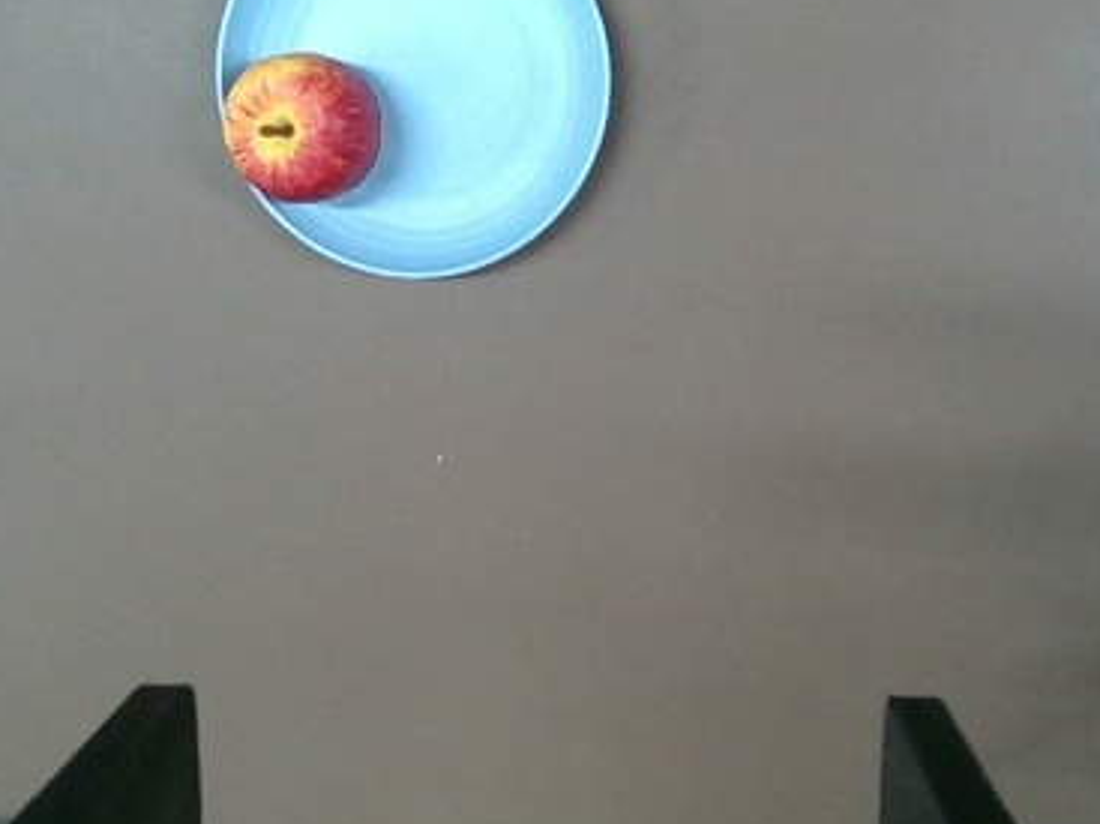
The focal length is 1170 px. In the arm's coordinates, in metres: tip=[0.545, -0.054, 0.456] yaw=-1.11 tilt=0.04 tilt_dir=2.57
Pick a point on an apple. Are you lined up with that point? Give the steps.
Apple: at (301, 130)
Spot straight below the gripper: (624, 349)
Gap right in the image ≈ -0.150 m
Gap up in the image ≈ 0.115 m
Image right, in the arm's axes = (cos(yaw), sin(yaw)) = (cos(-1.11), sin(-1.11)) = (0.445, -0.896)
Image up, in the arm's axes = (-sin(yaw), cos(yaw)) = (0.896, 0.445)
Move = gap right × image right + gap up × image up = -0.150 × (0.445, -0.896) + 0.115 × (0.896, 0.445) = (0.036, 0.186) m
Goal = tip + move = (0.545, -0.054) + (0.036, 0.186) = (0.581, 0.132) m
Length of the move = √(0.036² + 0.186²) = 0.189 m
Lined up (within 0.02 m)? 0.189 ≥ 0.02, so no
